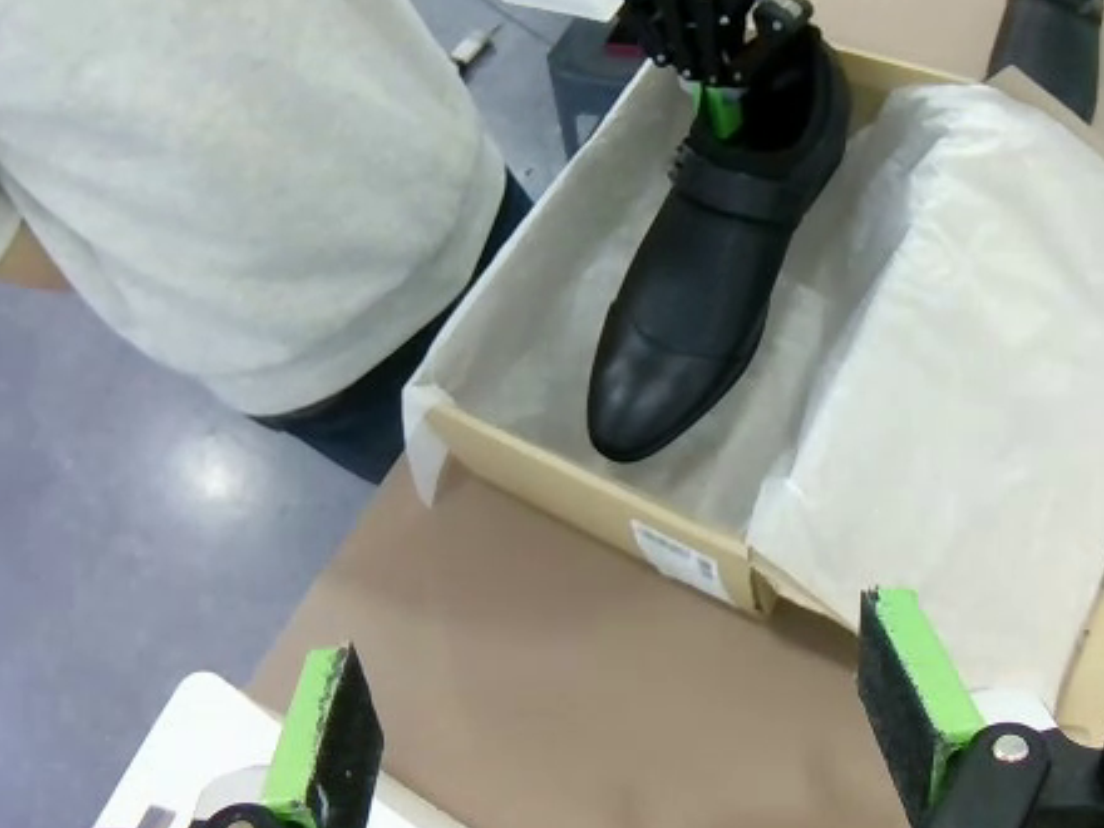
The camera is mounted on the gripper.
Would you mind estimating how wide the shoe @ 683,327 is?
2.9 inches
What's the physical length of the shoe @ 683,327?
10.4 inches
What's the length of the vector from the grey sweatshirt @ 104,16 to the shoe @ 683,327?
14.5 inches
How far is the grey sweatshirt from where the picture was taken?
17.1 inches
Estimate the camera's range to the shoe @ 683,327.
19.1 inches
